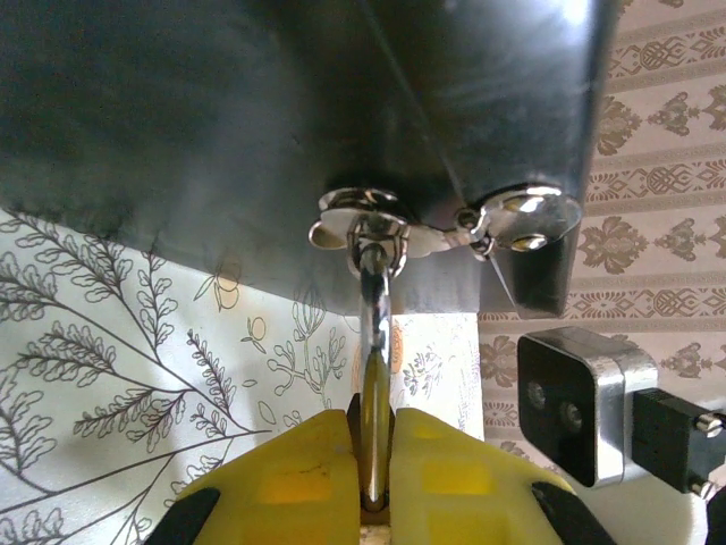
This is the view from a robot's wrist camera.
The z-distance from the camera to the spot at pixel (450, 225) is 7.2cm.
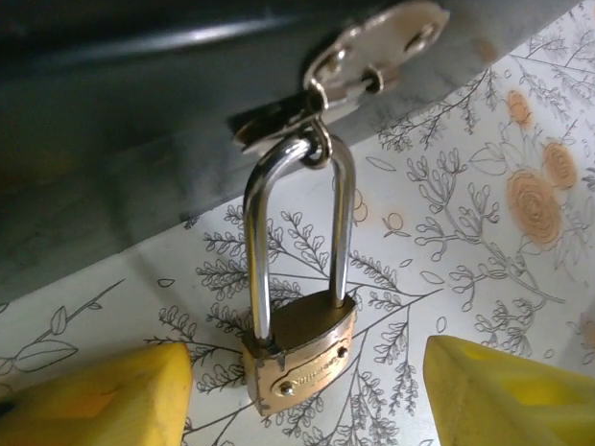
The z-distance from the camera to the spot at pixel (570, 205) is 19.6cm.
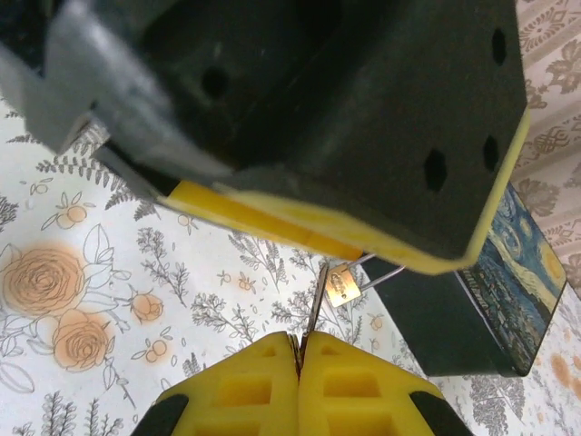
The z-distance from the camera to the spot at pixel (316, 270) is 30.3cm.
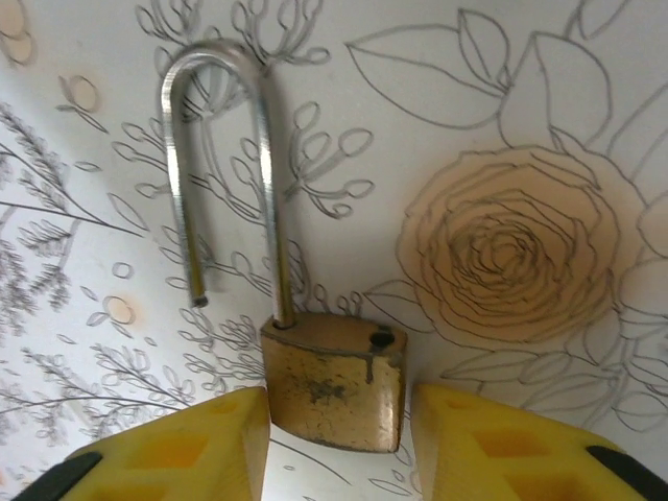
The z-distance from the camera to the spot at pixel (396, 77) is 6.6cm.
